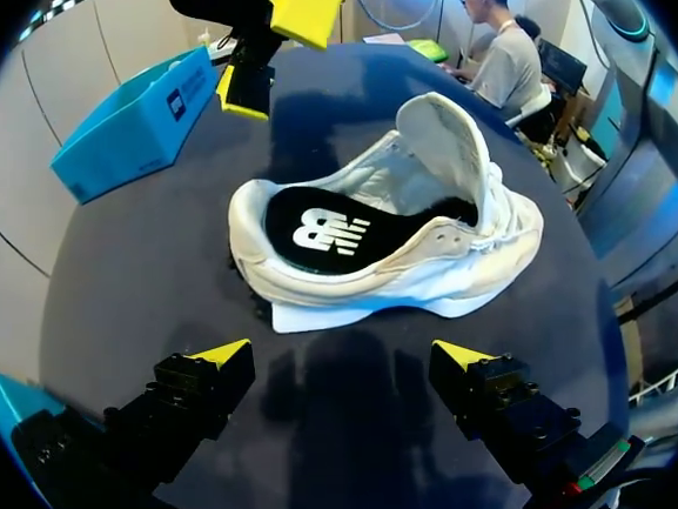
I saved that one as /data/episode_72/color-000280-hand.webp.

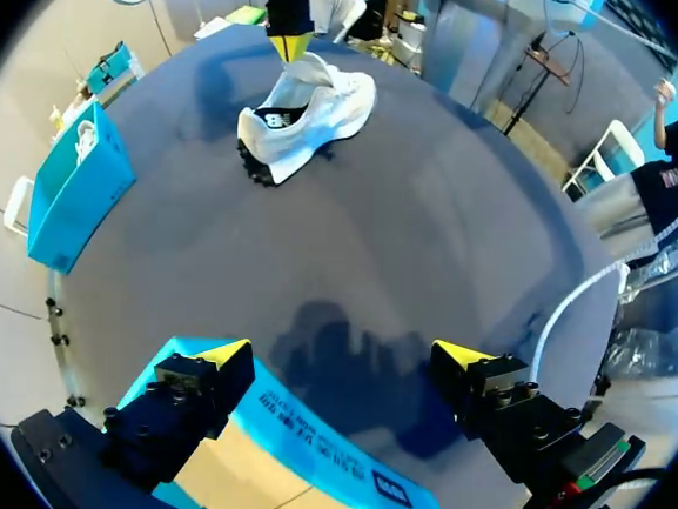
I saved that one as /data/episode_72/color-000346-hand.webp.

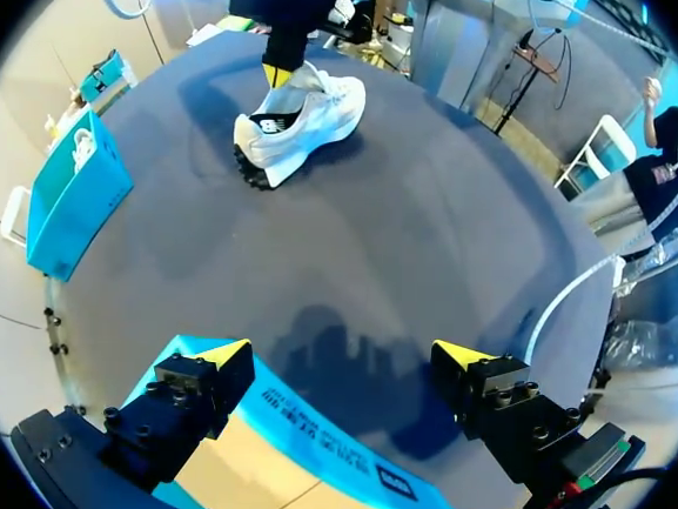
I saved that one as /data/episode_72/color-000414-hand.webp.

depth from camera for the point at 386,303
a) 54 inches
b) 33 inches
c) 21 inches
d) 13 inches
d)
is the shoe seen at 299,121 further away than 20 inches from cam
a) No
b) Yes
a)
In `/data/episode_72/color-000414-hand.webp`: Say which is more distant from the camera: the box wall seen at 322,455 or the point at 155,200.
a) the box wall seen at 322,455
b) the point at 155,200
b)
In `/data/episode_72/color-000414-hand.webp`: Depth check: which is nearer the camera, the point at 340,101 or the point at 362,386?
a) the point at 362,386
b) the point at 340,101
a)
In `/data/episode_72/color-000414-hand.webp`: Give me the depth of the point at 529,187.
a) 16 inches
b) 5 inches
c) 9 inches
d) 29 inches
a)
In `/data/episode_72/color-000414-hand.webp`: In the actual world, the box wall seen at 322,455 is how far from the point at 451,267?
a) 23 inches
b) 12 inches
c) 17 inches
b)
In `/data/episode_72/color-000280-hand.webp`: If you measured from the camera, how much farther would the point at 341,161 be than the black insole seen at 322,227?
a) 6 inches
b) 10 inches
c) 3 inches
a)
